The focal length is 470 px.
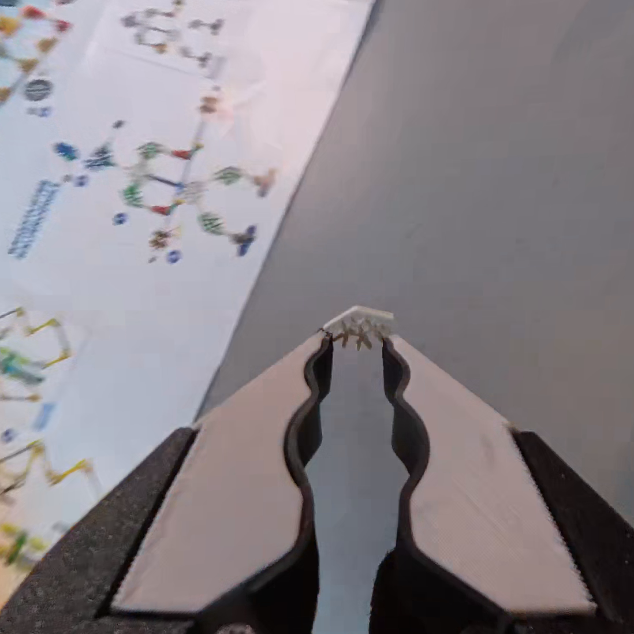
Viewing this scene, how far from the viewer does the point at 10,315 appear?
0.257 m

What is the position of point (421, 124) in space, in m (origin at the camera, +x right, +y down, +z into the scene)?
(0.052, -0.088, 0.232)

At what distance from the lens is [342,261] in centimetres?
22.2

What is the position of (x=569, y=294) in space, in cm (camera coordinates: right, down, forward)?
(10.9, -0.8, 19.2)

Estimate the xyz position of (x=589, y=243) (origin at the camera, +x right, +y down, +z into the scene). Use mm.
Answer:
(119, -30, 196)

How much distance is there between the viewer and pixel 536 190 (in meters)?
0.209

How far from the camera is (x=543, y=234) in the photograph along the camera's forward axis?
20.2cm

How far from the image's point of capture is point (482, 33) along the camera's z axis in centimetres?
23.8

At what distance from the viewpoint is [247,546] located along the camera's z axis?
6.8 centimetres

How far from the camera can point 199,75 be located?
27.2 centimetres

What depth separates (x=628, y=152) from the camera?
0.666 ft

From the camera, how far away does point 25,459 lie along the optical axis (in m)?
0.231
